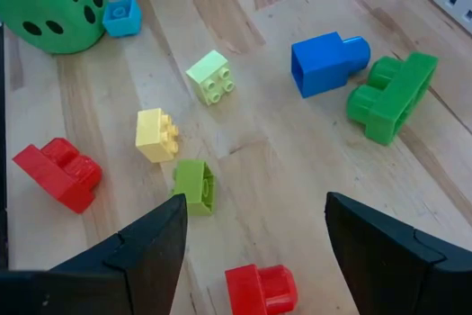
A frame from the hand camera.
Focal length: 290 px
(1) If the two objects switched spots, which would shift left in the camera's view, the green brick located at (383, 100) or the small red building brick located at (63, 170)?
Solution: the green brick
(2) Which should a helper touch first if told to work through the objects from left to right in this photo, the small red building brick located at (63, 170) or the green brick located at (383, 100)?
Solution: the small red building brick
